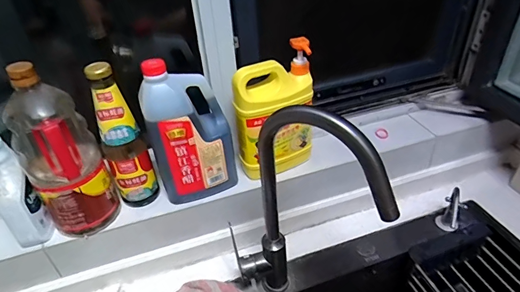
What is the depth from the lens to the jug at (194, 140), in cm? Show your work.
Opposite edges: (160, 58), (204, 198)
Physical size parallel to the image plane ~ 25.5 cm
Size in the image = sqrt((204 - 160)**2 + (198 - 58)**2) = 147 px
Focal length ~ 370 px
Depth = focal length * physical size / size in the image = 370 * 25.5 / 147 = 64.2 cm
